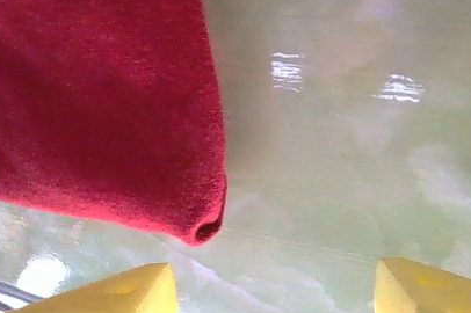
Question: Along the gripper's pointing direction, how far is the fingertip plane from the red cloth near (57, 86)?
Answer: 53 mm

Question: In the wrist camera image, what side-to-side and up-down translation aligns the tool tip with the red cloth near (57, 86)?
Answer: left by 63 mm and up by 22 mm

